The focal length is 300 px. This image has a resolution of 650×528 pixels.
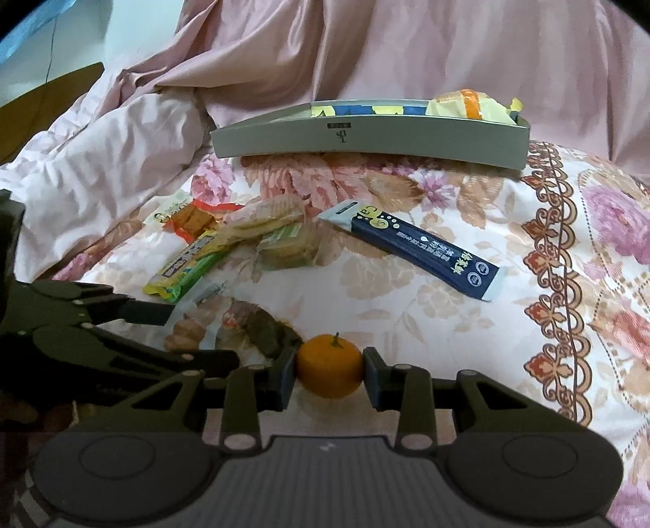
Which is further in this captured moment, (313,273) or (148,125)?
(148,125)

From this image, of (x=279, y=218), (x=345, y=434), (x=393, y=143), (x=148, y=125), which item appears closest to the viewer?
(x=345, y=434)

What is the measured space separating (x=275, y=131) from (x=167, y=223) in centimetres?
18.9

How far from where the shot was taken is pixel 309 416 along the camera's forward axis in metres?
0.160

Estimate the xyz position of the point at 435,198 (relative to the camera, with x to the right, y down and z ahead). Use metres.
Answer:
(0.099, -0.078, 0.261)

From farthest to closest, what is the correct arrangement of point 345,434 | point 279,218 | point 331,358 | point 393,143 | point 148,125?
point 148,125 > point 279,218 > point 393,143 > point 345,434 > point 331,358

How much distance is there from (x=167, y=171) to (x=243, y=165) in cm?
17.4

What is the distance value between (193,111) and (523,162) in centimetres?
50.4

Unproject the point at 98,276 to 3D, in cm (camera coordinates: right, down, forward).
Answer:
(-27.6, -0.6, 28.4)

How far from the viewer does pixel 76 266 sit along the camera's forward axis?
313 mm

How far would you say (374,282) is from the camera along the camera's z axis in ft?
0.763

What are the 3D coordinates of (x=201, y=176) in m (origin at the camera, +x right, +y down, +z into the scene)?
(-0.188, -0.156, 0.397)

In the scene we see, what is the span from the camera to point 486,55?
14.03 inches

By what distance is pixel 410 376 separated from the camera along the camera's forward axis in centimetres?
9.1

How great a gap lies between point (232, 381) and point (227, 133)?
0.315 m

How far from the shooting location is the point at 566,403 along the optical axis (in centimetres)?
12.5

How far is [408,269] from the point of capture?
23.5 centimetres

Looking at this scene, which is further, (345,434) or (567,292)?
(567,292)

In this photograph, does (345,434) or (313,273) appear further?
(313,273)

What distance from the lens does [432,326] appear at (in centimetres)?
19.5

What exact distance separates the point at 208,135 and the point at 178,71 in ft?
0.507

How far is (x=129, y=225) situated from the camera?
378 mm

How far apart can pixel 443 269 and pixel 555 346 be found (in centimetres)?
10.4
